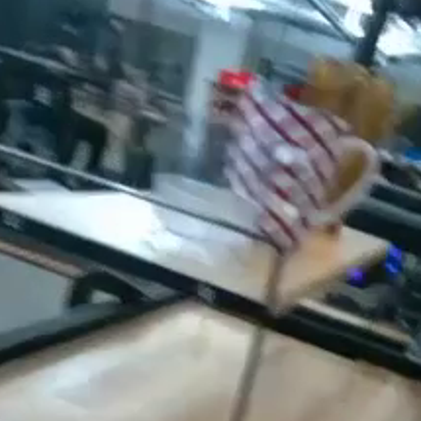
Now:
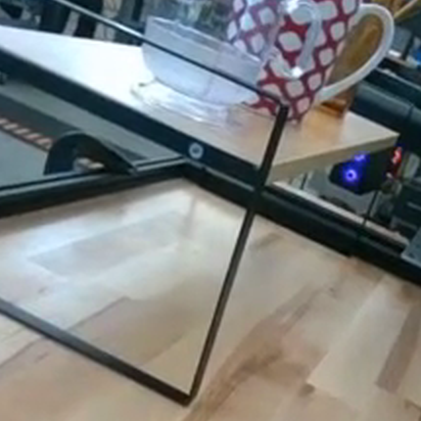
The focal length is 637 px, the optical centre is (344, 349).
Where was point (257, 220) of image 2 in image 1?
[266, 333]
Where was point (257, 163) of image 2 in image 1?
[260, 297]
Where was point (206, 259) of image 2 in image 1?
[219, 378]
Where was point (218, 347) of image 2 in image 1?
out of view
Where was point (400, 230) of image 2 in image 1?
[405, 323]
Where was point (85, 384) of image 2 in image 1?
out of view
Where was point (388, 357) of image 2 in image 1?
out of view
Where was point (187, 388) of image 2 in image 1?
out of view
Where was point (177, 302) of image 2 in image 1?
out of view
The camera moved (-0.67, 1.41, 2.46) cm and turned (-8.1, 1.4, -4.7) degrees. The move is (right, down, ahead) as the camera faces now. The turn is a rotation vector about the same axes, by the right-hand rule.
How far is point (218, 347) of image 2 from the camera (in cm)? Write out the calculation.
Same point in image 1: out of view, so can't triangulate
Depth ≈ 48.1 cm
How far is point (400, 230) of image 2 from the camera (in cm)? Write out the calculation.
Same point in image 1: (405, 323)
Lens distortion: small
Without the rotation = (405, 323) rotated by (8.1, -1.4, 4.7) degrees = (396, 236)
Disparity in y = 236 - 230 = 6 px, too small to triangulate
Depth ≈ 87.9 cm
